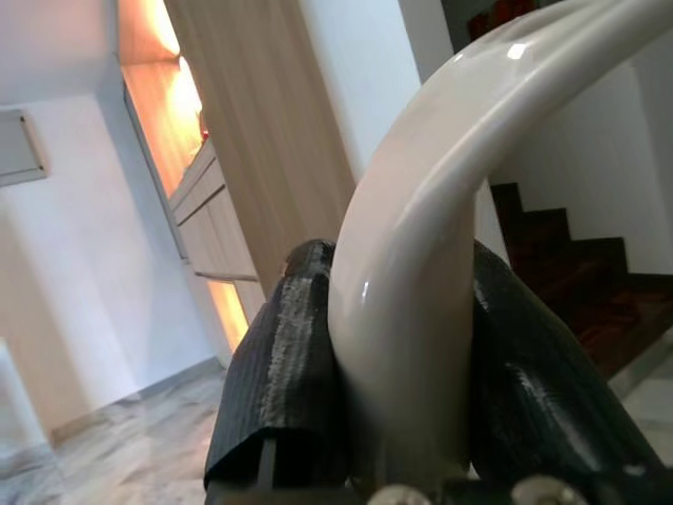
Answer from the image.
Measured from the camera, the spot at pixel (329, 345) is 2.6 in away.
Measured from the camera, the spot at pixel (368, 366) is 2.4 in away.
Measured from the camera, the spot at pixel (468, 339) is 2.4 in away.
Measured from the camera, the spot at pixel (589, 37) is 3.2 in away.
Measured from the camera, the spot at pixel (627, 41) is 3.3 in away.
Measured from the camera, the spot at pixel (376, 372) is 2.4 in away.
